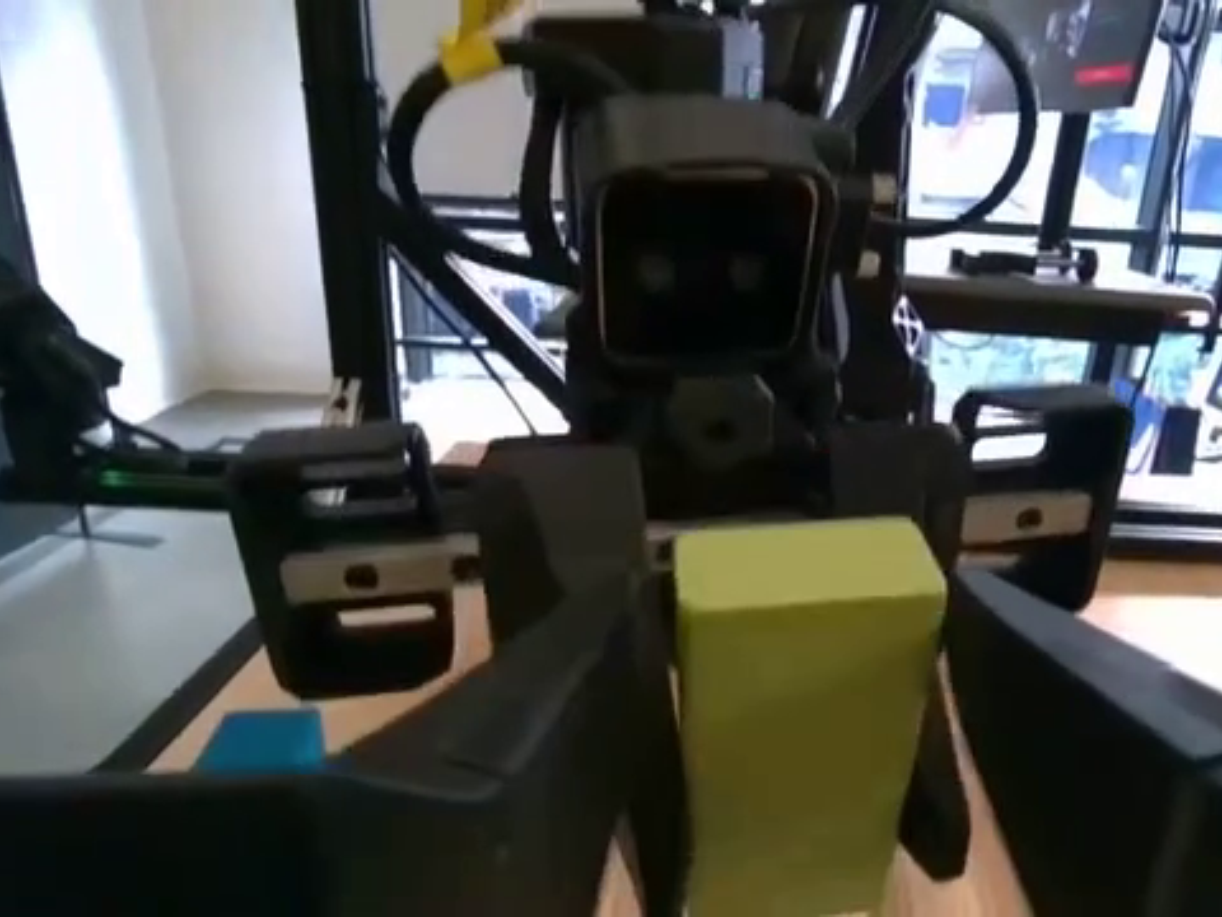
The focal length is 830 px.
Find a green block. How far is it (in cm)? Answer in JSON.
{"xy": [813, 597], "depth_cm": 9.2}
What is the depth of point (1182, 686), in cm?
7.1
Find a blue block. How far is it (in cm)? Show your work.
Position in the image: (268, 739)
Edge pixels: (210, 739), (322, 739)
Span in the image = 322 - 210 = 112 px
Physical span ~ 3.3 cm
Distance from the camera = focal length * physical span / span in the image = 830 * 3.3 / 112 = 24.5 cm
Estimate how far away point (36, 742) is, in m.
1.589
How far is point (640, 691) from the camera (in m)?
0.102
